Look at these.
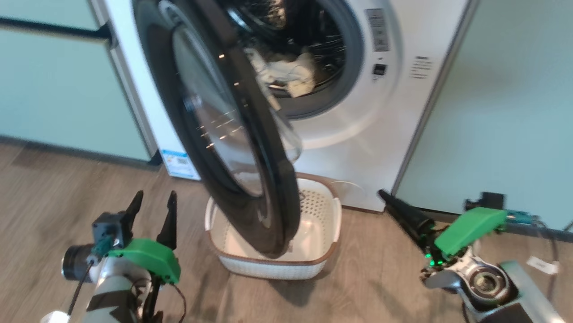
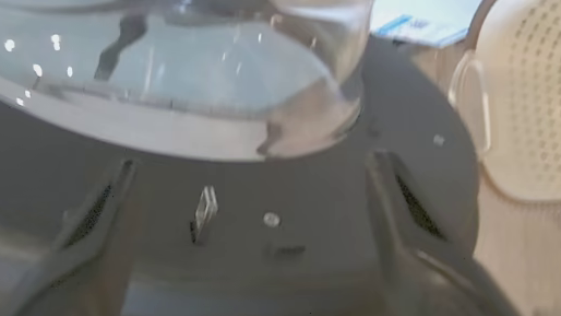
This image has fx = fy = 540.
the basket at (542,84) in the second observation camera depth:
22 inches
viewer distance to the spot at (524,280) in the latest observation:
28 inches
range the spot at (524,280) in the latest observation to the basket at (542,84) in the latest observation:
11 inches
